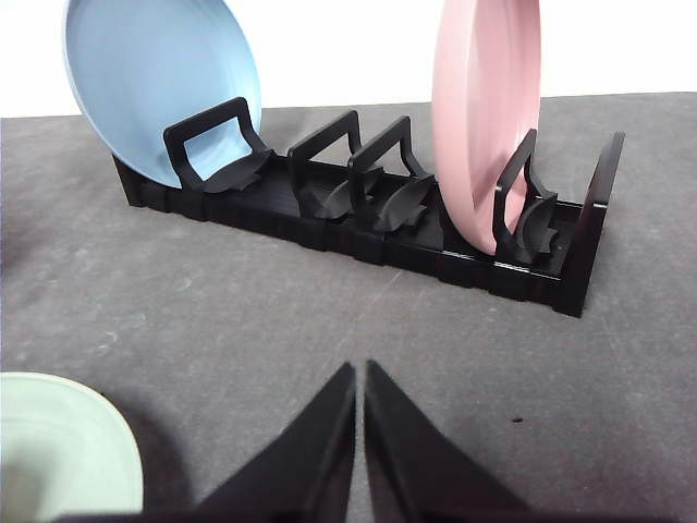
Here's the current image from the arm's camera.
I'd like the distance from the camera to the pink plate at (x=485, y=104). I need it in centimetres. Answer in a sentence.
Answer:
The pink plate at (x=485, y=104) has a depth from the camera of 35.3 centimetres.
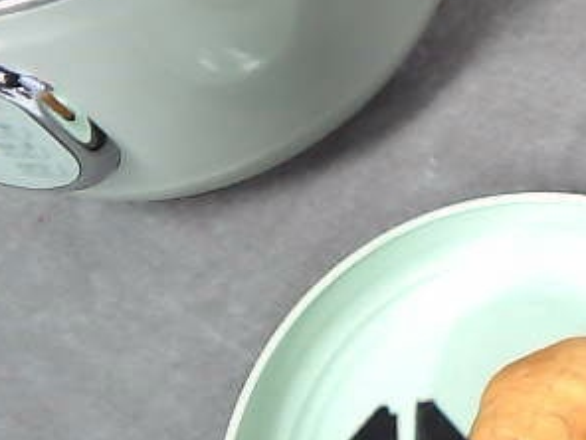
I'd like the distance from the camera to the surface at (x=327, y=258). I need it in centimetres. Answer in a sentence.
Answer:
The surface at (x=327, y=258) has a depth from the camera of 34.7 centimetres.
